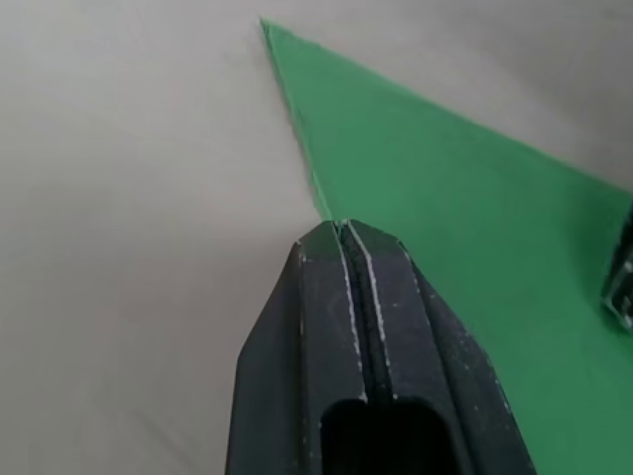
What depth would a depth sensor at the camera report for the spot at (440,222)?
10.8 cm.
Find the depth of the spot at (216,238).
11.1 cm.
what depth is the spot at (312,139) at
12.3 cm.
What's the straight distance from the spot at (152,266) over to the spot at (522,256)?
7.1 cm.
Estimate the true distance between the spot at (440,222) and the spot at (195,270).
4.8 cm.
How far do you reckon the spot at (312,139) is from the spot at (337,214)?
2.1 cm.
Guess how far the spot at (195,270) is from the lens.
10.7 cm.
